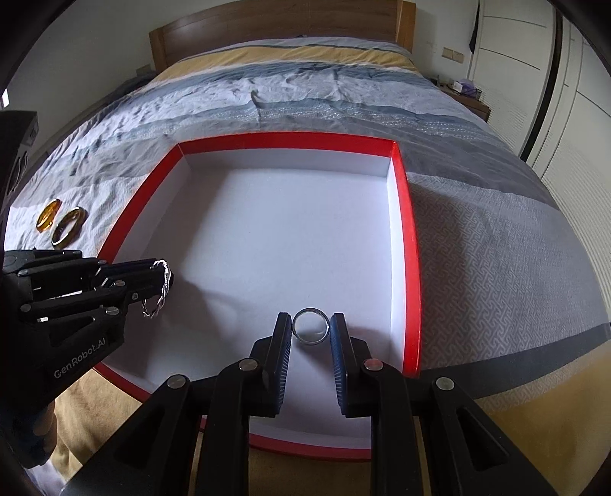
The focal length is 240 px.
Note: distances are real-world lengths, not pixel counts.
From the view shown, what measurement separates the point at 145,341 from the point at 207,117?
391 millimetres

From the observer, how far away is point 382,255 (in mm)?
153

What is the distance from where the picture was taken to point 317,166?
192 mm

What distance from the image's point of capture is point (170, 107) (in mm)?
454

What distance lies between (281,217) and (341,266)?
0.196 feet

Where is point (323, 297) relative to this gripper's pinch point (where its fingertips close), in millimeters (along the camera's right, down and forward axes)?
(6, -14, 10)

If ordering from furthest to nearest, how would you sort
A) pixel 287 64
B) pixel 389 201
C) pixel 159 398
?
1. pixel 287 64
2. pixel 389 201
3. pixel 159 398

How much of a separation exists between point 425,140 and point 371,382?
31.8 centimetres

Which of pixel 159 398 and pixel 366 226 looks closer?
pixel 159 398

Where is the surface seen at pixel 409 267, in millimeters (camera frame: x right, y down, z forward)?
(51, 4, 115)

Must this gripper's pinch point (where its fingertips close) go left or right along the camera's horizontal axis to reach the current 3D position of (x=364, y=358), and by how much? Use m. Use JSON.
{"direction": "right", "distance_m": 0.020}

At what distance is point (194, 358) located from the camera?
0.12 m

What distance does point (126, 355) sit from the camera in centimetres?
11.4

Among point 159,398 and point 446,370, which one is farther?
point 446,370

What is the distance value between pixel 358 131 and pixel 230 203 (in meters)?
0.19

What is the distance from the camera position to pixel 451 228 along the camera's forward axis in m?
0.17

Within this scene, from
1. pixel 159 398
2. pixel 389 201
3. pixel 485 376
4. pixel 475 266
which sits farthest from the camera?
pixel 389 201

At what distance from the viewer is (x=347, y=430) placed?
0.10 meters

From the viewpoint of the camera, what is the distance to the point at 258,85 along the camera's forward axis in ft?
1.57

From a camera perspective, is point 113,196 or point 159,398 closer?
point 159,398

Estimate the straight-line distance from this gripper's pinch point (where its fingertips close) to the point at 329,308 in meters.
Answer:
0.01

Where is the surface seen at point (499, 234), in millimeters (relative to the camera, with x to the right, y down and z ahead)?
(172, -24, 163)

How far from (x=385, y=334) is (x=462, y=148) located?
12.11 inches

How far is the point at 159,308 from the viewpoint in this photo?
12.8 centimetres

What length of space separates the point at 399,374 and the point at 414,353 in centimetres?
2.0

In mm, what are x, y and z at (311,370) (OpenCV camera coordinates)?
(1, 59, 116)

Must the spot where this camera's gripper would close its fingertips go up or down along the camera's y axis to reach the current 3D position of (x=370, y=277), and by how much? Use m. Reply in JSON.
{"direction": "up", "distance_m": 0.025}
